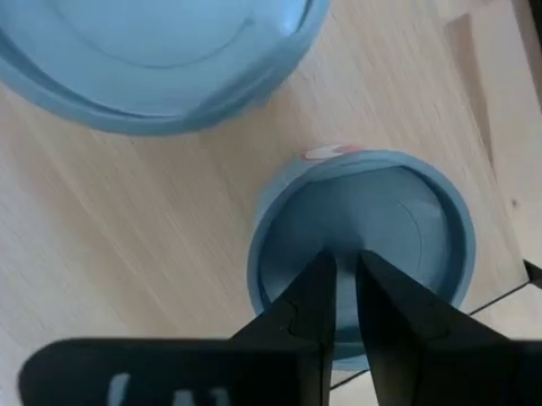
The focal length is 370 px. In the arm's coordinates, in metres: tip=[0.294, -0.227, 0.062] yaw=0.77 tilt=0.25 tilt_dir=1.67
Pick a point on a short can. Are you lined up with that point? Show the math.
Short can: pixel (364, 241)
Where the gripper would land: (327, 242)
Offset right in the image ≈ 0.006 m
Offset up in the image ≈ 0.007 m
Image right, in the arm's axes = (cos(yaw), sin(yaw)) = (cos(0.77), sin(0.77)) = (0.718, 0.696)
Image up, in the arm's axes = (-sin(yaw), cos(yaw)) = (-0.696, 0.718)
Move = offset right × image right + offset up × image up = 0.006 × (0.718, 0.696) + 0.007 × (-0.696, 0.718) = (-0.001, 0.009) m
New position = tip + move = (0.294, -0.227) + (-0.001, 0.009) = (0.293, -0.218) m
Length of the move = √((-0.001)² + 0.009²) = 0.009 m
Lined up (within 0.02 m)? 0.009 < 0.02, so yes
